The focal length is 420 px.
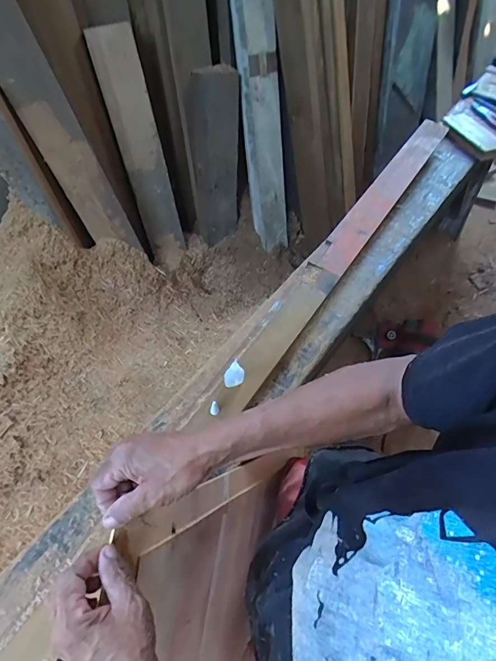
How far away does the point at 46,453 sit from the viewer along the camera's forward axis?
3.215 ft

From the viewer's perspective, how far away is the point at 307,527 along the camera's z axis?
454 mm

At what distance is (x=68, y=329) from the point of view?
1054 millimetres

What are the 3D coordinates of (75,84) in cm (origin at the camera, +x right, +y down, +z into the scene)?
(-43.2, -61.8, 104.7)

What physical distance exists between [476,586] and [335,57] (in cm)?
123.0

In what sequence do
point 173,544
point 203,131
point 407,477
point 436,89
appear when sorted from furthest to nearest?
point 436,89
point 203,131
point 173,544
point 407,477

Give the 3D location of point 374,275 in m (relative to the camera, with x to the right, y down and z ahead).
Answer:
(0.307, -0.134, 1.015)

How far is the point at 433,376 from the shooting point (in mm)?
355

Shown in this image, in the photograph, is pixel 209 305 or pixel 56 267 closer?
pixel 56 267

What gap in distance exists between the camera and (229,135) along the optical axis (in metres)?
1.251

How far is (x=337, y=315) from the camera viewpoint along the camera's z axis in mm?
911

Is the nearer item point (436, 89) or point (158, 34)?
point (158, 34)

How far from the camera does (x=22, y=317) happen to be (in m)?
0.957

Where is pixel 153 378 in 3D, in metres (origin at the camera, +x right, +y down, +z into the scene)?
(-0.256, 0.130, 1.132)

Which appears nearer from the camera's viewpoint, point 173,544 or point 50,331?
point 173,544

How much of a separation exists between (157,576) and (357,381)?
0.333m

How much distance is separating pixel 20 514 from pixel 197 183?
3.395 feet

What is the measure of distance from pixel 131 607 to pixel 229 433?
17.7cm

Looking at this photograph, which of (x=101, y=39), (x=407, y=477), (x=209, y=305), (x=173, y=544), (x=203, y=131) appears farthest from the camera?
(x=209, y=305)

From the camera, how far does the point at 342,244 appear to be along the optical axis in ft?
3.277

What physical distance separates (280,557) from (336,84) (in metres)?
1.161

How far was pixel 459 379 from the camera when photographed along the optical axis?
32.3 cm

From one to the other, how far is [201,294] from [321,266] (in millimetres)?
575
